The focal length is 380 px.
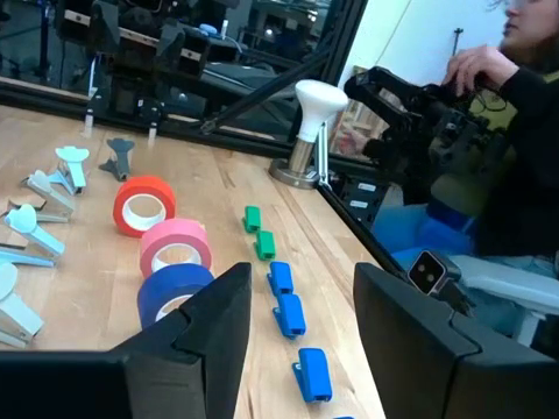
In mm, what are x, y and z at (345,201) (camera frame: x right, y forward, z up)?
(163, 949, 19)

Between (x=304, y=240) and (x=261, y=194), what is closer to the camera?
(x=304, y=240)

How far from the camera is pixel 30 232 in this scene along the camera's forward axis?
30.7cm

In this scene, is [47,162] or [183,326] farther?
[47,162]

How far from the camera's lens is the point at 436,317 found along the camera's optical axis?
0.236 feet

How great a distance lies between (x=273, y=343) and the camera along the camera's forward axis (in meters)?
0.335

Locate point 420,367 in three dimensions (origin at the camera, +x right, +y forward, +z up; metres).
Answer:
(0.026, 0.069, -0.029)

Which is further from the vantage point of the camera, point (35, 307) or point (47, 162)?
point (47, 162)

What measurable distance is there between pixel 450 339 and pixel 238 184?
0.581 metres

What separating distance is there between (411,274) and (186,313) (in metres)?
0.455

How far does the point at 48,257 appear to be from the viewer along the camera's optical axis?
33.1cm

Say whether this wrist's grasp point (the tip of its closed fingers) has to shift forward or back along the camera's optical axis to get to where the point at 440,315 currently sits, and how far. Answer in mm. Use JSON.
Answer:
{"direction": "back", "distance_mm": 37}

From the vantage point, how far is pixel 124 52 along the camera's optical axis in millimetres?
490

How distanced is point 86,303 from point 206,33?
402 mm

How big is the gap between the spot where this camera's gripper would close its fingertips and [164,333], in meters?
0.053

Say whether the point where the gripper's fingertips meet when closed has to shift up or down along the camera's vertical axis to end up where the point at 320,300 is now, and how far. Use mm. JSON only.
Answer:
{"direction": "down", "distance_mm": 81}

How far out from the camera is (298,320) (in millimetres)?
345

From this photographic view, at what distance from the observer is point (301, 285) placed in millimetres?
428

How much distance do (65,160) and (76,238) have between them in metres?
0.105

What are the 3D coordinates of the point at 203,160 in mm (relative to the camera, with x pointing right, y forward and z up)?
(-139, 682, 90)

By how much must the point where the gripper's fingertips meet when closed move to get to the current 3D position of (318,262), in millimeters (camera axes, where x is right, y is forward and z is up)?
(43, 377, -48)

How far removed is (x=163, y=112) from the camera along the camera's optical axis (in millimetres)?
729

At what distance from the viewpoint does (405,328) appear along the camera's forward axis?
74 mm

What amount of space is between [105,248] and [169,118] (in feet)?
1.416

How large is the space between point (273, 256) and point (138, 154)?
1.019ft

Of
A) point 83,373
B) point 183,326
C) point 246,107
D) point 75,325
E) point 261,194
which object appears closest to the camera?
point 83,373

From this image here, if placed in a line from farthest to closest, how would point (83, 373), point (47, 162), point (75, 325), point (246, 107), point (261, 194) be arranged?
point (246, 107)
point (261, 194)
point (47, 162)
point (75, 325)
point (83, 373)
